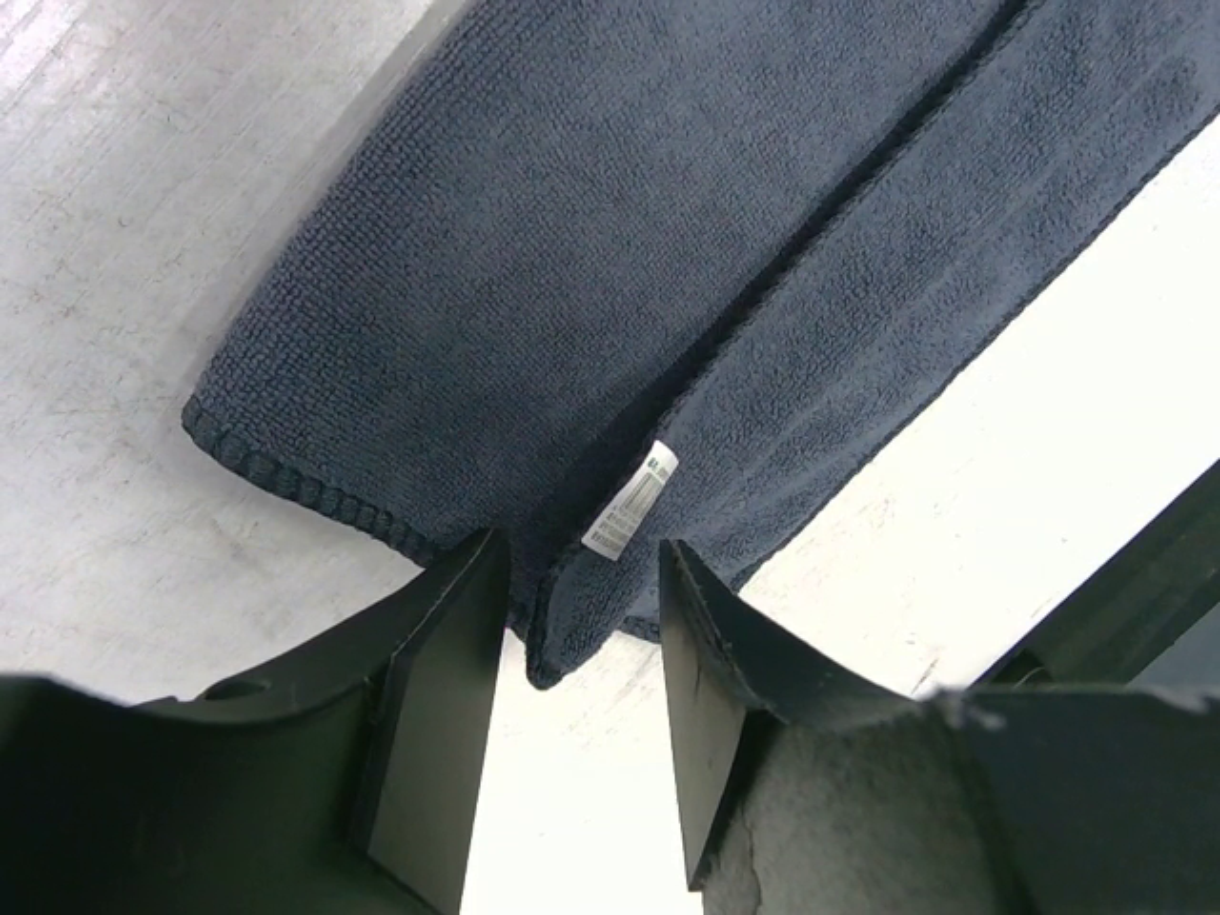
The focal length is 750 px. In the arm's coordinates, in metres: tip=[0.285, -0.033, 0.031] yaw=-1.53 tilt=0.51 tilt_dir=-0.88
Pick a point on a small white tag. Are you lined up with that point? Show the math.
Small white tag: at (616, 525)
Where the gripper would land: (549, 501)
Offset right in the image ≈ 0.014 m
Offset up in the image ≈ -0.007 m
Image right, in the arm's axes = (cos(yaw), sin(yaw)) = (cos(-1.53), sin(-1.53)) = (0.041, -0.999)
Image up, in the arm's axes = (-sin(yaw), cos(yaw)) = (0.999, 0.041)
Move = offset right × image right + offset up × image up = 0.014 × (0.041, -0.999) + (-0.007) × (0.999, 0.041) = (-0.006, -0.014) m
New position = tip + move = (0.285, -0.033) + (-0.006, -0.014) = (0.279, -0.047) m
Length of the move = √((-0.006)² + (-0.014)²) = 0.015 m
Lined up (within 0.02 m)? 0.015 < 0.02, so yes
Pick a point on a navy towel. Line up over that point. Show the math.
Navy towel: at (721, 229)
Where the gripper would land: (549, 501)
Offset right in the image ≈ 0.038 m
Offset up in the image ≈ 0.054 m
Image right, in the arm's axes = (cos(yaw), sin(yaw)) = (cos(-1.53), sin(-1.53)) = (0.041, -0.999)
Image up, in the arm's axes = (-sin(yaw), cos(yaw)) = (0.999, 0.041)
Move = offset right × image right + offset up × image up = 0.038 × (0.041, -0.999) + 0.054 × (0.999, 0.041) = (0.056, -0.036) m
New position = tip + move = (0.285, -0.033) + (0.056, -0.036) = (0.341, -0.069) m
Length of the move = √(0.056² + (-0.036)²) = 0.067 m
Lined up before moving (within 0.02 m)? 0.067 ≥ 0.02, so no
